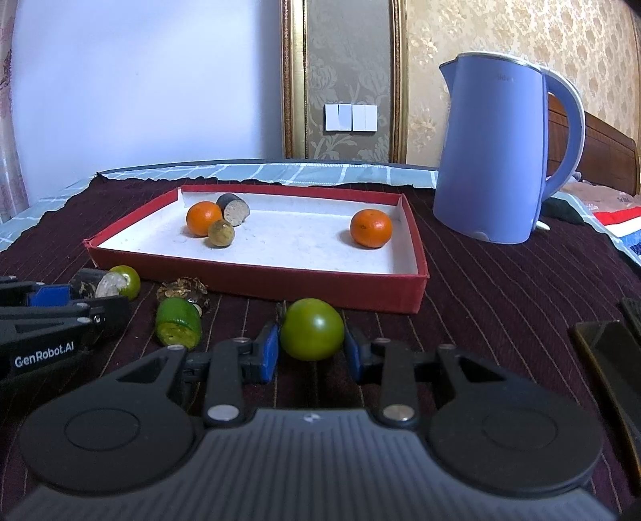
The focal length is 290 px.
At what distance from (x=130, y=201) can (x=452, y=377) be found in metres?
0.57

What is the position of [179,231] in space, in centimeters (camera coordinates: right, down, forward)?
(-16.2, -2.7, 34.5)

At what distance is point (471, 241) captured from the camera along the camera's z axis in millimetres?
318

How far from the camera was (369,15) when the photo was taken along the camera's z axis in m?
0.73

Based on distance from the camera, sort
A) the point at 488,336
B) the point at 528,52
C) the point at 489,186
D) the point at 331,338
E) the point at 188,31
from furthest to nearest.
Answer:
1. the point at 528,52
2. the point at 188,31
3. the point at 489,186
4. the point at 488,336
5. the point at 331,338

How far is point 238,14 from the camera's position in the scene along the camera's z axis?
0.76 metres

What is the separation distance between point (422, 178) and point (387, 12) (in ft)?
2.23

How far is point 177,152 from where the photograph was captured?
3.190 feet

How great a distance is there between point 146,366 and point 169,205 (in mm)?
361

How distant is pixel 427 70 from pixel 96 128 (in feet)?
4.18

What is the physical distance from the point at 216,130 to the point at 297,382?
994 millimetres

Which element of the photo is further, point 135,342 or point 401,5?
point 401,5

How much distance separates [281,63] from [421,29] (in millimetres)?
536

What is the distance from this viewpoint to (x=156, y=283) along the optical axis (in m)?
0.25

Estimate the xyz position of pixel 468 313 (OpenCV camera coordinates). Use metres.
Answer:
(0.122, 0.046, 0.206)

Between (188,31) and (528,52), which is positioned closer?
(188,31)

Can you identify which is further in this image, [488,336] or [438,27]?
[438,27]

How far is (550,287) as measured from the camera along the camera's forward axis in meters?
0.23

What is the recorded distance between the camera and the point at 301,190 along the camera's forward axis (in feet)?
1.25

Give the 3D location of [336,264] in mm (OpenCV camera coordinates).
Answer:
(23, 9, 273)

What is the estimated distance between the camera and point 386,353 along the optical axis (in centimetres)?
8.9

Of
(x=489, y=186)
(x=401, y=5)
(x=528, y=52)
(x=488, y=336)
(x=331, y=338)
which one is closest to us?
(x=331, y=338)

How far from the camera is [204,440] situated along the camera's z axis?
47 mm
